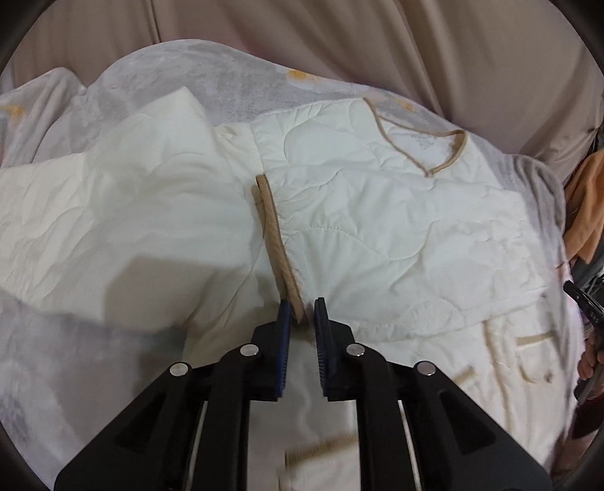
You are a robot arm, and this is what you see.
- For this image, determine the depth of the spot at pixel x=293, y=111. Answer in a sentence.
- It's roughly 9.1 in from the lens.
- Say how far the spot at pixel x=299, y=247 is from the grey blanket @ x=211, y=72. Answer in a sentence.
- The distance is about 11.7 in.
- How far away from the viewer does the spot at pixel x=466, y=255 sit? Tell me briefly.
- Looks like 7.4 in.
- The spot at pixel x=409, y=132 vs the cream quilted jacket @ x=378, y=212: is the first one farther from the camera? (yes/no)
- yes
